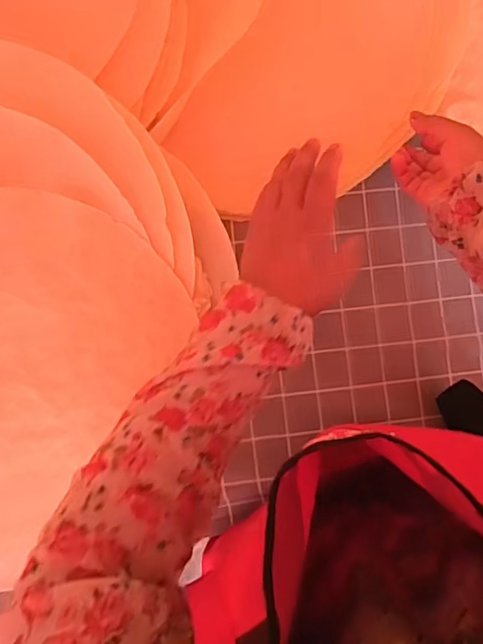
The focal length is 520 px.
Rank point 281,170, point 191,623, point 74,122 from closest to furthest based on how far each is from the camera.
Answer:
point 191,623 < point 281,170 < point 74,122

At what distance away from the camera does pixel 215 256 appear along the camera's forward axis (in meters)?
0.504

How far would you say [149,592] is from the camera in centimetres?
31.5

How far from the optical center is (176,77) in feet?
1.569

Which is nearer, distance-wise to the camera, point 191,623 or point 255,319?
point 191,623

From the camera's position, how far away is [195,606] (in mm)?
299

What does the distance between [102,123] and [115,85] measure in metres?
0.042

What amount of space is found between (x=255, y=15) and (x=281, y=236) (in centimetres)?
25.0

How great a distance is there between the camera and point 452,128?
39.7cm

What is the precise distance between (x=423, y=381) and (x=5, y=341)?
1.345ft

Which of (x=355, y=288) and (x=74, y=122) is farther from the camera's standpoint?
(x=355, y=288)

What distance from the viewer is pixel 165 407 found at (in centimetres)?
36.8

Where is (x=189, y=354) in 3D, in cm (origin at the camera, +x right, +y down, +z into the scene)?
(-3.5, 1.9, 37.9)

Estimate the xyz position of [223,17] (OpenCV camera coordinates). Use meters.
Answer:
(-0.019, -0.301, 0.475)

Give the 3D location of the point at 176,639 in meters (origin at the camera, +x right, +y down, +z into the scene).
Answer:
(-0.028, 0.143, 0.270)

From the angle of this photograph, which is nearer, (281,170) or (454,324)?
(281,170)

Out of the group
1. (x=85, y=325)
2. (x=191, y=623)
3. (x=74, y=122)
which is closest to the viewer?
(x=191, y=623)

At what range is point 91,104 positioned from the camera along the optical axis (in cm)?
46.3

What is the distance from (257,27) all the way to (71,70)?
0.181 m

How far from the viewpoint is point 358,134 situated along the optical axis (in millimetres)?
486

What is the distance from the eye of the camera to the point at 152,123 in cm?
47.7

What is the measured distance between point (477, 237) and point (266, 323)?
0.171 metres

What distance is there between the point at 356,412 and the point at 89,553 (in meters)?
0.290
